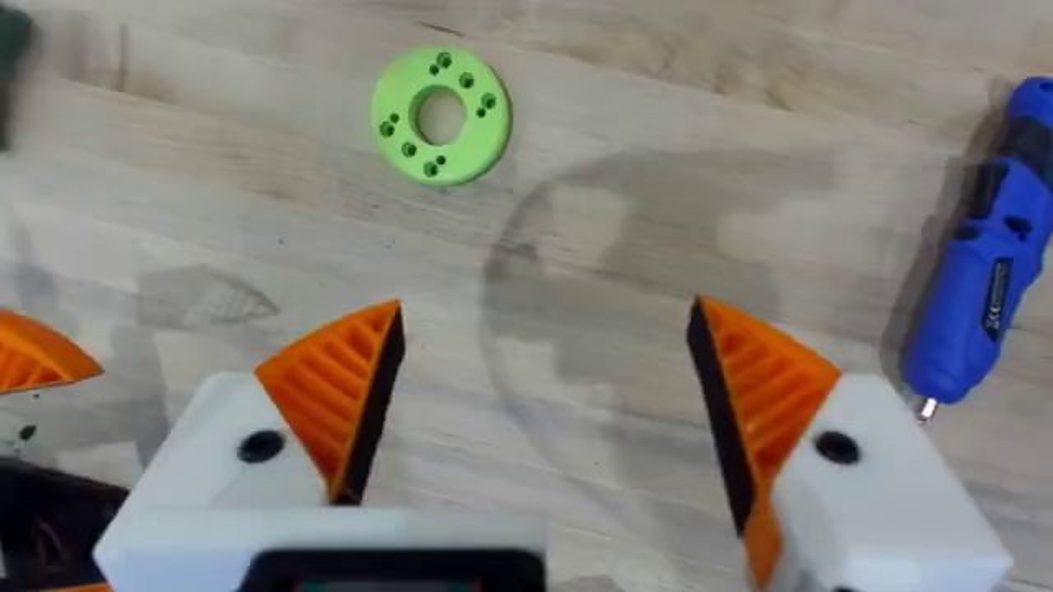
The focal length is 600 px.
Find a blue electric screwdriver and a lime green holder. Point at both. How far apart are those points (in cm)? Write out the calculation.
Blue electric screwdriver: pixel (989, 270), depth ~ 36.2 cm
Lime green holder: pixel (433, 68), depth ~ 38.6 cm
Offset across the image ~ 36.3 cm
Depth offset = 38.6 - 36.2 = 2.4 cm
Distance = sqrt(offset across the image**2 + depth offset**2) = sqrt(36.3**2 + 2.4**2) = 36.4 cm
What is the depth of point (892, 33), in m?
0.385
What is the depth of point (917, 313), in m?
0.407
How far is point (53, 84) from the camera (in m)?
0.417
